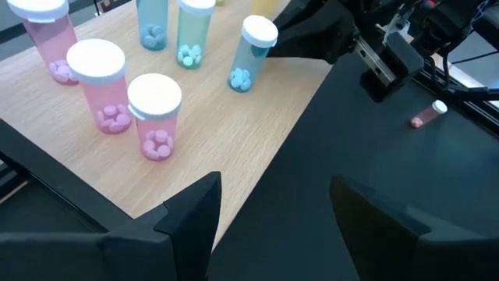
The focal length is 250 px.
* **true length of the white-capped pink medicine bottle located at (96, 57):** 2.4 inches
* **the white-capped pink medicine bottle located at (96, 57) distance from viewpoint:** 5.1 inches
